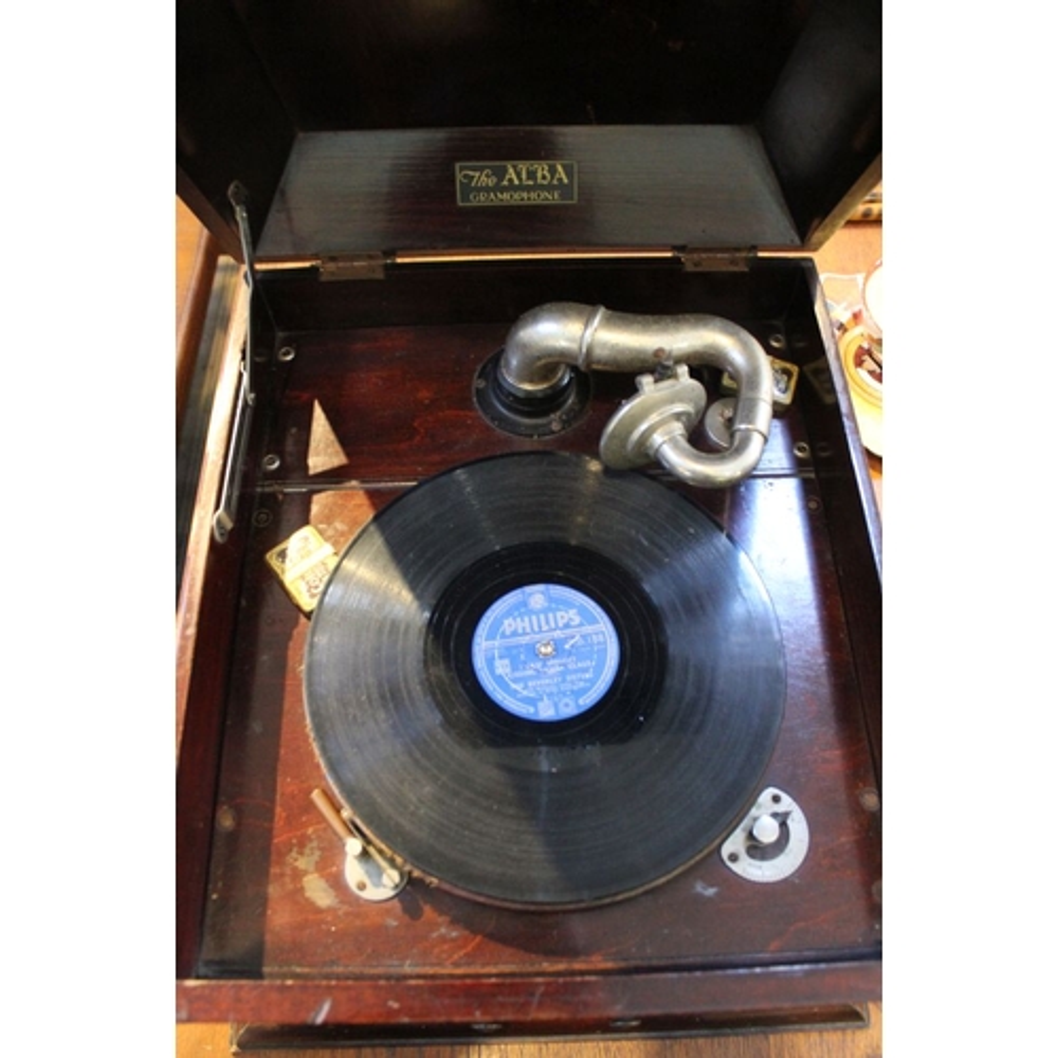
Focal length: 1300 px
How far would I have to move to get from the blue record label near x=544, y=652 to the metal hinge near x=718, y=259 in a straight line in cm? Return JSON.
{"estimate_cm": 27.1}
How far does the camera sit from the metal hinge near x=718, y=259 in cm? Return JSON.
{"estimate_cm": 79.8}
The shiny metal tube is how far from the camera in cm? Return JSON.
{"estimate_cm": 73.3}
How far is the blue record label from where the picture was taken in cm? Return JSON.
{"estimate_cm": 70.8}
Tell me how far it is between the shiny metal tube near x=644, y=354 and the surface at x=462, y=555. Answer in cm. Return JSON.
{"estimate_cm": 15.2}
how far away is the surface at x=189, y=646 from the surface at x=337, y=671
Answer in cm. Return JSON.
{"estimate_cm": 7.8}
